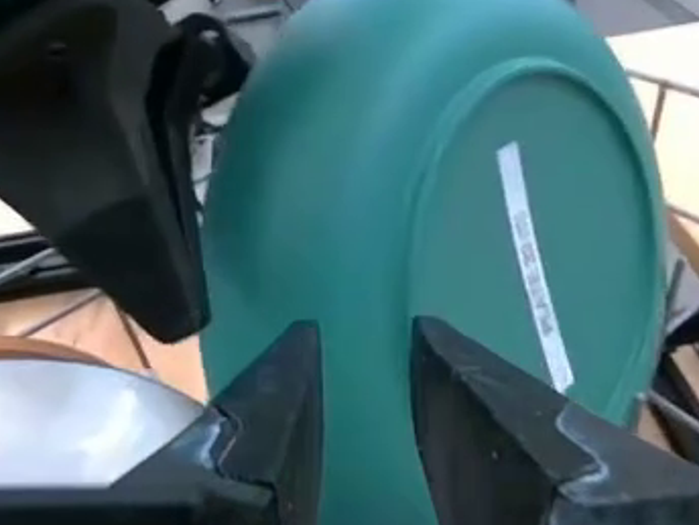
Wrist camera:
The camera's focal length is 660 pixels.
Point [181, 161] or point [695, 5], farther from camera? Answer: point [695, 5]
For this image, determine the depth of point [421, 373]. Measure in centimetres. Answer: 10.0
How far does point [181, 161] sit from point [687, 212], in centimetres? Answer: 44.3
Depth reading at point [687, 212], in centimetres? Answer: 50.6
